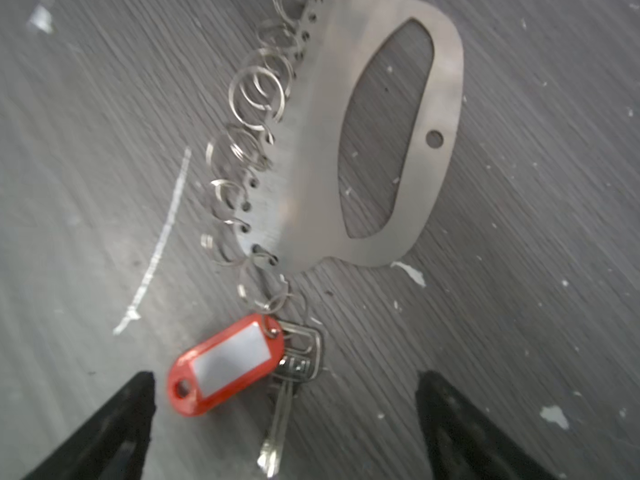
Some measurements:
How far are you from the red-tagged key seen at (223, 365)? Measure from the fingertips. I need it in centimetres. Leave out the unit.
3.6
